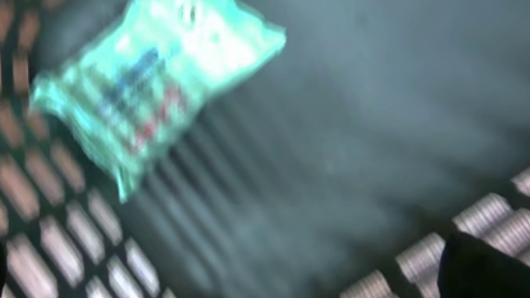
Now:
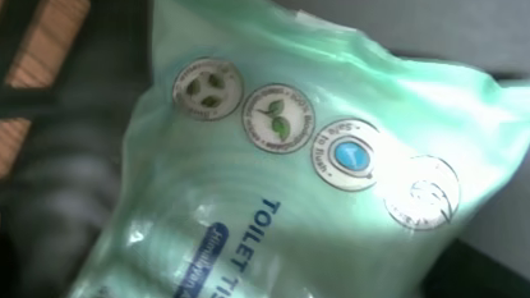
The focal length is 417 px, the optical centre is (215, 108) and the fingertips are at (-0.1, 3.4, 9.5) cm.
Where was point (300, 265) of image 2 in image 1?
[186, 71]
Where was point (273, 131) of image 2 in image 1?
[190, 19]
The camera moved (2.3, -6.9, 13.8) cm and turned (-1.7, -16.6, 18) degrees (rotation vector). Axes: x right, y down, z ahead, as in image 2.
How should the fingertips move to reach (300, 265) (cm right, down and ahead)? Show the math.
In image 1: (186, 71)
Lens distortion: small
With the camera's turn undone = (186, 71) rotated by (1.7, 16.6, -18) degrees = (294, 50)
Parallax in y = 50 - 265 = -215 px
Pixels from centre = 50 - 108 = -58 px
Depth = (focal length * move down - pixels from centre * move ahead) / parallax = (417 * (-6.9) - (-58) * 13.8) / (-215) = (-2877.3 - (-800.4)) / (-215) = -2076.9 / (-215) = 9.7 cm
Right of the camera = (x - centre x) * depth / focal length = (300 - 215) * 9.7 / 417 = 2.0 cm
Down from the camera = (y - centre y) * depth / focal length = (265 - 108) * 9.7 / 417 = 3.7 cm
From the fingertips = (right, down, depth) - fingertips = (2.0, 3.7, 9.7) - (-0.1, 3.4, 9.5) = (2.1, 0.3, 0.2) cm
Between the fingers? maybe
